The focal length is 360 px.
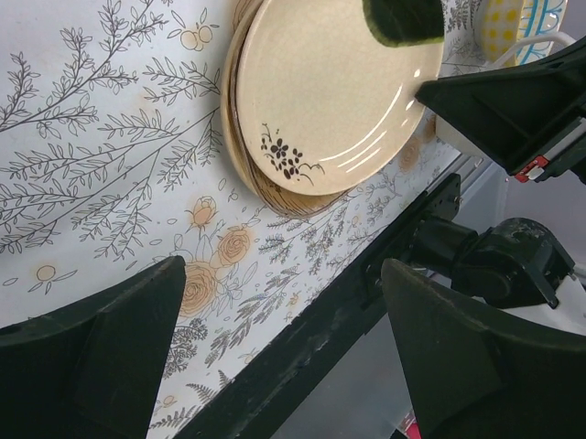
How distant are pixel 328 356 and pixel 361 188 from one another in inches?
7.71

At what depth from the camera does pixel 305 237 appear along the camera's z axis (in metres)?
0.305

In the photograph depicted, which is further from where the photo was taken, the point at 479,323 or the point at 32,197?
the point at 32,197

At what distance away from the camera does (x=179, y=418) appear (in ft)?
0.914

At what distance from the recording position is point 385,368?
0.535m

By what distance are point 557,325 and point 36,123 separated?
414mm

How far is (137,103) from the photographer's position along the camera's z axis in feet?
0.594

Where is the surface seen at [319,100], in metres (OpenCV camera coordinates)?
(0.022, -0.081, 0.237)

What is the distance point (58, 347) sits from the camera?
68 millimetres

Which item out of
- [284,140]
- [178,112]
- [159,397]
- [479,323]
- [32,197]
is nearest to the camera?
[479,323]

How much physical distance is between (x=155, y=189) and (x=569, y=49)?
271 mm

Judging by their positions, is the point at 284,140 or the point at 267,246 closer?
the point at 284,140

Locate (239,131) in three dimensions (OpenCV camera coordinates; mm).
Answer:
(-25, -50, 196)

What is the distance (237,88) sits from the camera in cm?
19.0

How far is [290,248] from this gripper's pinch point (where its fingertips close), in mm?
149

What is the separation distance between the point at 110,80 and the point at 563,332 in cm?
19.4

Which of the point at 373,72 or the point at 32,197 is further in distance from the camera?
the point at 373,72

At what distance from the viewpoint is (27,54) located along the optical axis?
5.77 inches

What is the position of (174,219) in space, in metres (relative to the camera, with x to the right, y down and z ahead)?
(-0.068, -0.002, 0.218)

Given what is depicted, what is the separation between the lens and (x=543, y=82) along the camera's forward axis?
0.224m

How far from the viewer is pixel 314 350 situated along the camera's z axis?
379mm

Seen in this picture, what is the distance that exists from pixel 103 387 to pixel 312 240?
23.9 cm

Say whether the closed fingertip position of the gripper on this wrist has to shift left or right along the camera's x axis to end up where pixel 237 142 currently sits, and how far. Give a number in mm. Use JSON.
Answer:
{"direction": "left", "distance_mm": 26}

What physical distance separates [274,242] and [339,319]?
0.515 feet

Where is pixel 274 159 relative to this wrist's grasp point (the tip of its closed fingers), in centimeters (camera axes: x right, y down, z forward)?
(-0.6, -5.8, 8.0)

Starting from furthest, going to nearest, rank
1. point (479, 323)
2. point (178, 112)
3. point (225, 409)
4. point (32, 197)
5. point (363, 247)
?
point (363, 247) → point (225, 409) → point (178, 112) → point (32, 197) → point (479, 323)

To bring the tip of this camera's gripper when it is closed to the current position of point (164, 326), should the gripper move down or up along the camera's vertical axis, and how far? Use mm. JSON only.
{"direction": "down", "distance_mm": 18}
